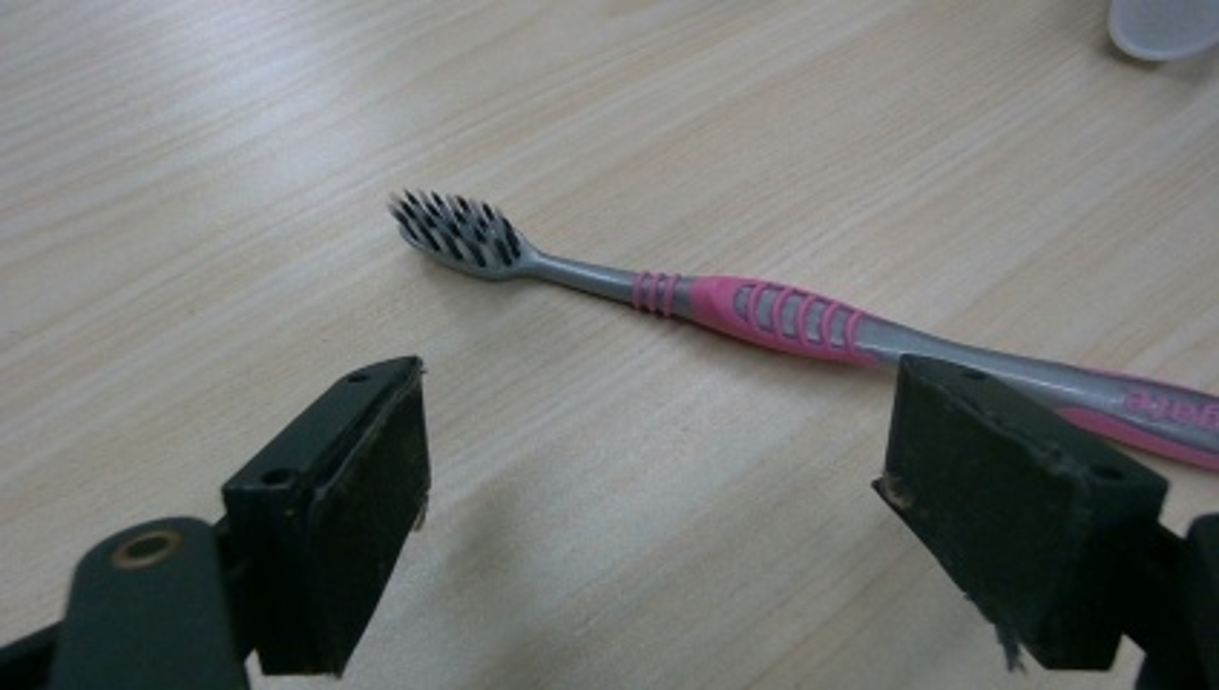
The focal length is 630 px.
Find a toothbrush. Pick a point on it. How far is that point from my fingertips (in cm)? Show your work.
Where the fingertips would meet: at (662, 386), depth ≈ 11.4 cm
Toothbrush: at (1154, 415), depth ≈ 11.8 cm
Forward = object depth − fingertip depth = 11.8 − 11.4 = 0.4 cm
Right of the fingertips ≈ 9.4 cm
Down from the fingertips ≈ 0.6 cm
Distance = √(forward² + right² + down²) = √(0.4² + 9.4² + 0.6²) = 9.4 cm
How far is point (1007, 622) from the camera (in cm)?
7.0
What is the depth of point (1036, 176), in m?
0.15
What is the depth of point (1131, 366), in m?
0.13
